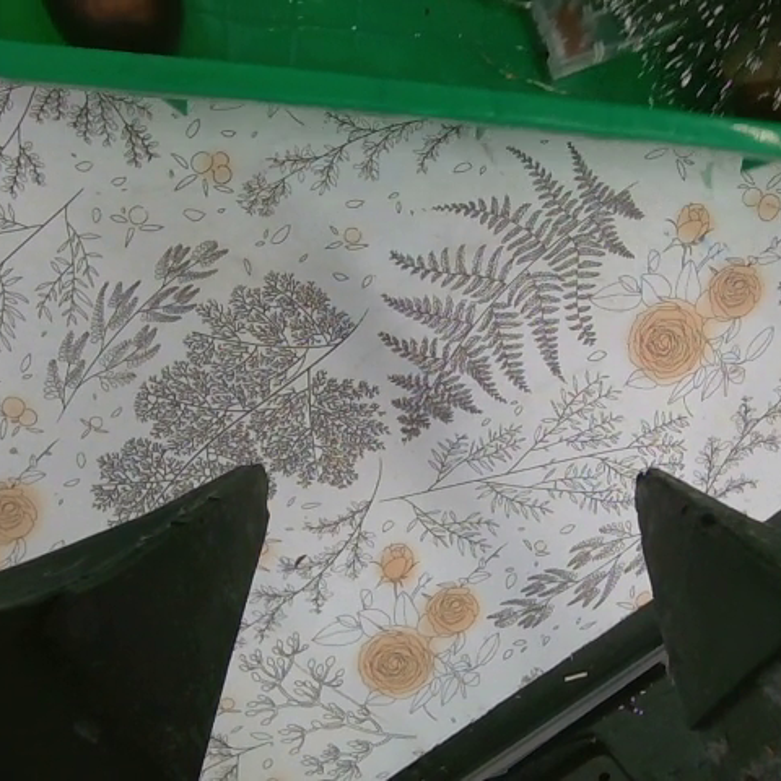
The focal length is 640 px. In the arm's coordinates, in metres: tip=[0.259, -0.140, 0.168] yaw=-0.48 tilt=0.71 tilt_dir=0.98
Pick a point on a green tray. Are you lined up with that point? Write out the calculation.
Green tray: pixel (462, 61)
Spot straight below the gripper: (420, 384)
Offset right in the image ≈ 0.018 m
Offset up in the image ≈ 0.145 m
Image right, in the arm's axes = (cos(yaw), sin(yaw)) = (cos(-0.48), sin(-0.48)) = (0.887, -0.462)
Image up, in the arm's axes = (-sin(yaw), cos(yaw)) = (0.462, 0.887)
Move = offset right × image right + offset up × image up = 0.018 × (0.887, -0.462) + 0.145 × (0.462, 0.887) = (0.083, 0.120) m
Goal = tip + move = (0.259, -0.140) + (0.083, 0.120) = (0.342, -0.020) m
Length of the move = √(0.083² + 0.120²) = 0.146 m
Lined up (within 0.02 m)? 0.146 ≥ 0.02, so no
